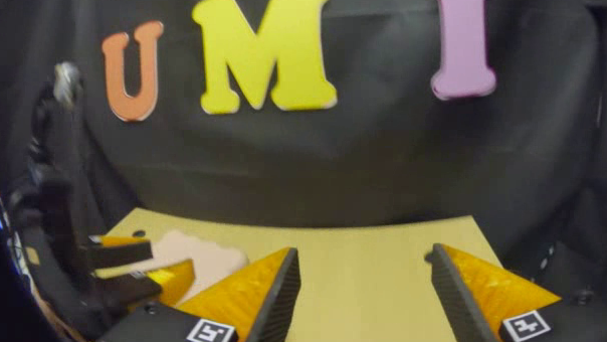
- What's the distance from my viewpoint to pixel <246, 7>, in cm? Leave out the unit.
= 62.5
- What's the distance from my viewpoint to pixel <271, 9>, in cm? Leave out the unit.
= 61.0
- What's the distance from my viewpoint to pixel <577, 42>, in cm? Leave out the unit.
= 51.4
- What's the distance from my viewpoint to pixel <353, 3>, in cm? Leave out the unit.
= 56.2
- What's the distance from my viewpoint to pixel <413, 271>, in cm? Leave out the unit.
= 65.6
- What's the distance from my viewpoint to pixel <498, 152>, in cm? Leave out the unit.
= 66.8
